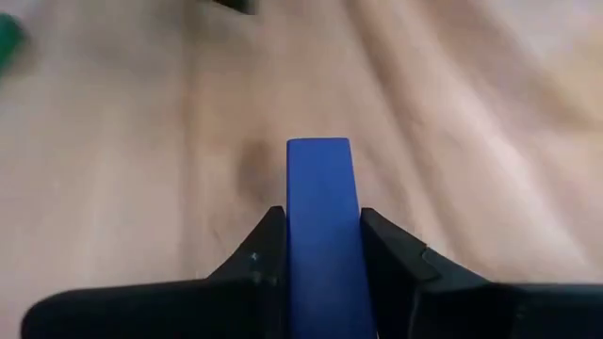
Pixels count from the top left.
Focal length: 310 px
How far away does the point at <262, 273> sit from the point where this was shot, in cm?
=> approximately 6.3 centimeters
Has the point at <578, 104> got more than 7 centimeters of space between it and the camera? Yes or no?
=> yes
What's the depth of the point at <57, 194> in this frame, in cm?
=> approximately 12.4 centimeters
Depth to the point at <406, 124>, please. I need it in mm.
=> approximately 138 millimeters
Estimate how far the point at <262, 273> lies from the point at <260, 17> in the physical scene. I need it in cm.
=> approximately 17.2 centimeters
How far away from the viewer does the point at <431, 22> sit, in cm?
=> approximately 18.0 centimeters
